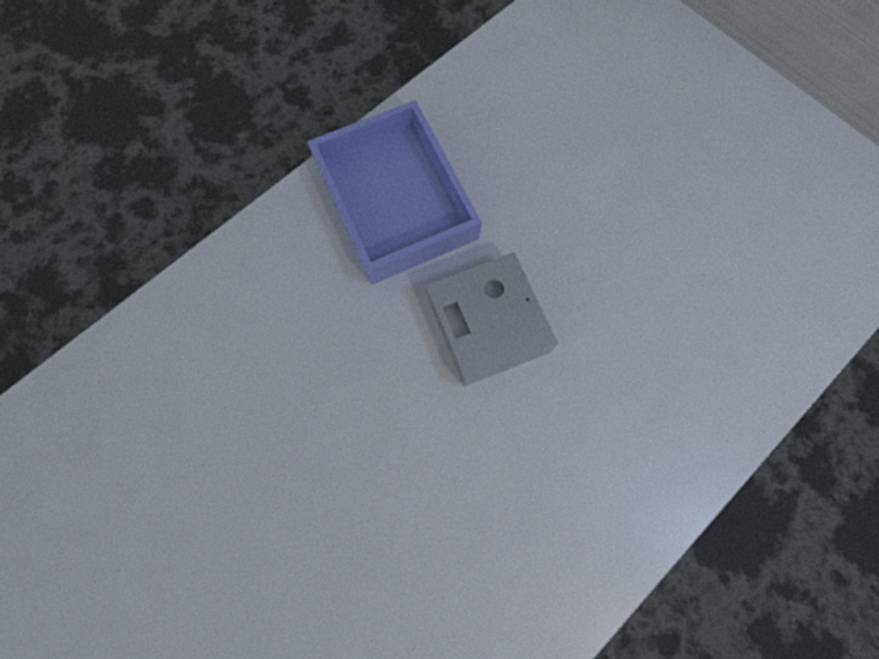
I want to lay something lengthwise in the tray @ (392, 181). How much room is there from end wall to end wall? roughly 0.160m
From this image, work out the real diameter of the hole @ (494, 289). roughly 0.021m
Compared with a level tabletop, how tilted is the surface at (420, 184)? roughly 0°
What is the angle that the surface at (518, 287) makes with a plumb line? roughly 90°
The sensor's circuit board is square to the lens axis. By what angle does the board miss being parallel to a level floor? roughly 16°
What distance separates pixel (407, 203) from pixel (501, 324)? roughly 0.190m
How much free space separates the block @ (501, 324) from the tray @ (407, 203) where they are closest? roughly 0.039m
